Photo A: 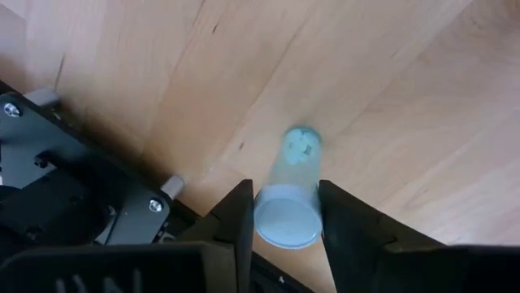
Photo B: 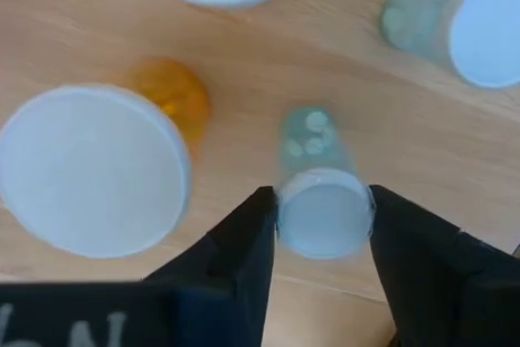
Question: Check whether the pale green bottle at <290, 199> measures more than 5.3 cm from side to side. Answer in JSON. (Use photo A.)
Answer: {"result": false}

